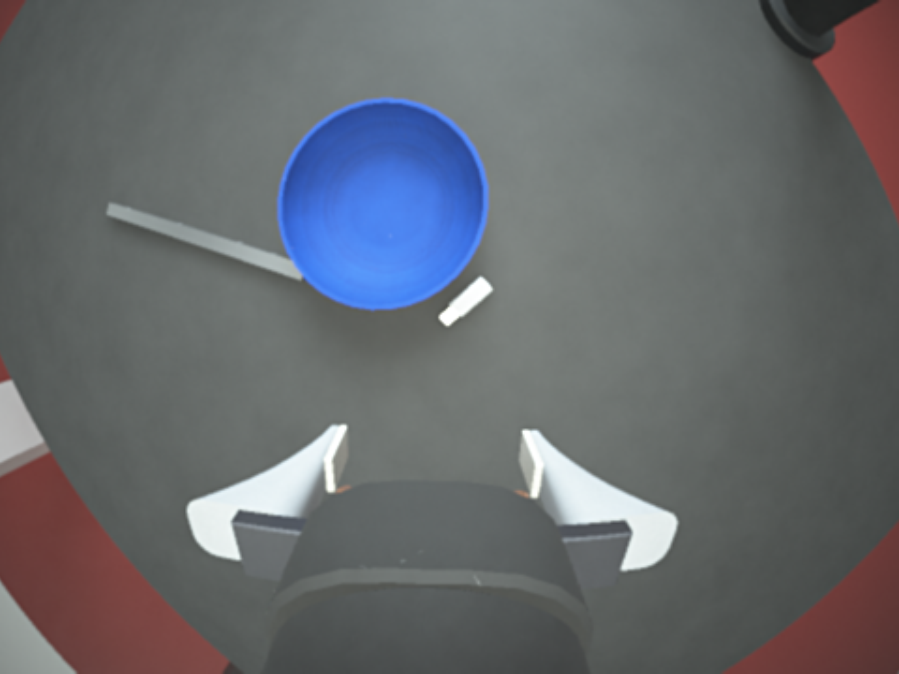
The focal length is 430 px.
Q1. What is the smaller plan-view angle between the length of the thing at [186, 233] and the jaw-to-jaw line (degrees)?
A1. roughly 17°

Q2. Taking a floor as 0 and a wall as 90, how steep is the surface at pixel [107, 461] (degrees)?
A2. roughly 0°

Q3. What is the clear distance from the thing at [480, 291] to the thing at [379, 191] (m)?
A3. roughly 0.02 m

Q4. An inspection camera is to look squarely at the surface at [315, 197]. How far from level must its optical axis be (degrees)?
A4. roughly 50°

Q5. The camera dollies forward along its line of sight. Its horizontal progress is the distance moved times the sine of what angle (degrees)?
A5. roughly 11°

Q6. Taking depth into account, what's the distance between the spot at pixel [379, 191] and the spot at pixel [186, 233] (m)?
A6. roughly 0.18 m

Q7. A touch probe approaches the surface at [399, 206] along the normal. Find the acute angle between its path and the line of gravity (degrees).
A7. roughly 0°

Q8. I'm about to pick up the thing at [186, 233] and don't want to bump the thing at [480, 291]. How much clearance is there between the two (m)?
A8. roughly 0.11 m

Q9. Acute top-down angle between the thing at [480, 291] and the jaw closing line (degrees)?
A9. roughly 43°

